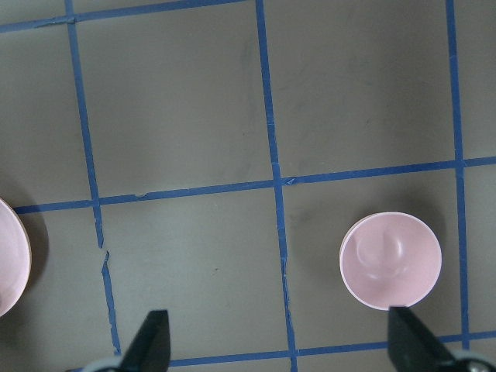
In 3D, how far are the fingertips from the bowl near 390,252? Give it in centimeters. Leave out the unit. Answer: 35.1
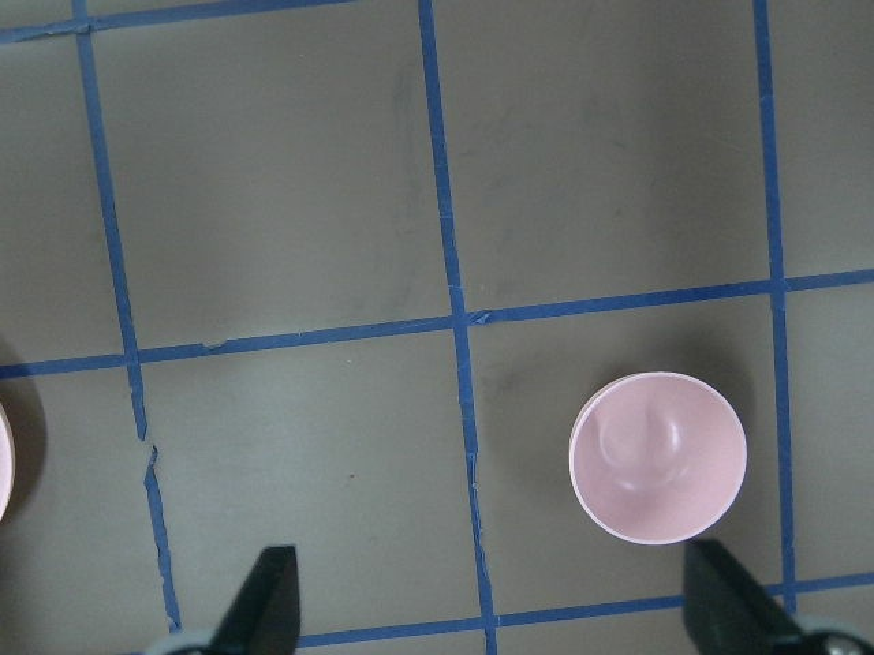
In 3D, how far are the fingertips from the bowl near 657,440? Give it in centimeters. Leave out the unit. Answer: 34.1
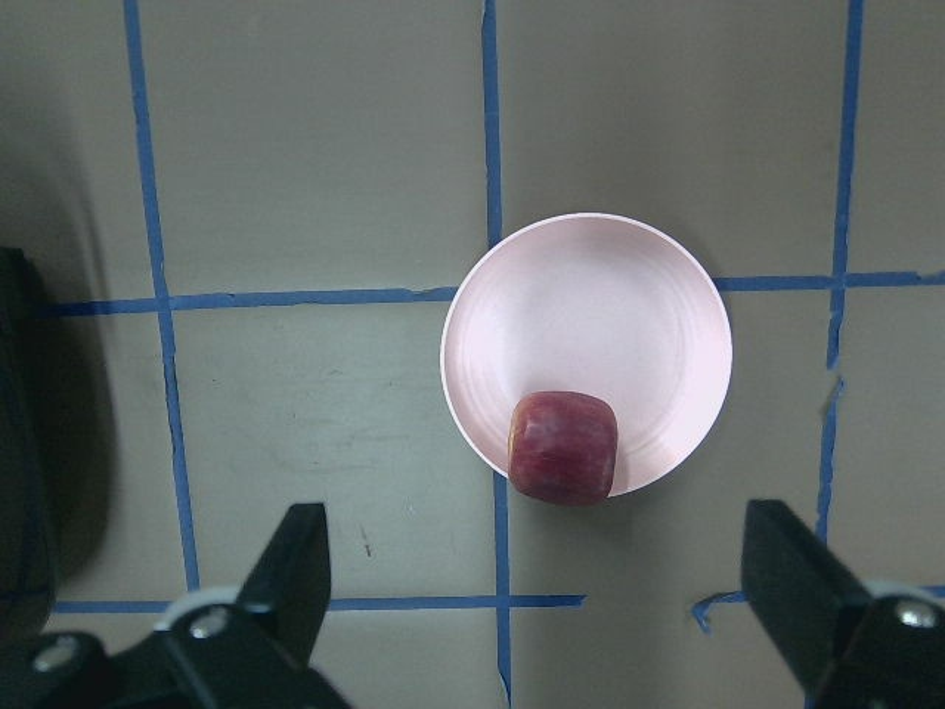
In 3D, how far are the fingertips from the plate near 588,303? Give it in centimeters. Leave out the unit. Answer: 33.4
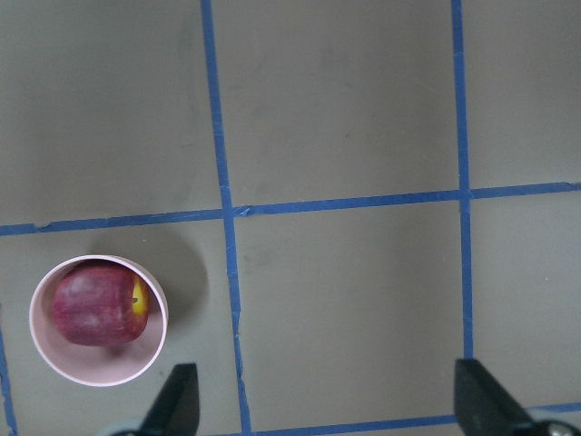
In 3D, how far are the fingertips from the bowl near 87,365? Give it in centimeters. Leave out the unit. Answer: 31.0
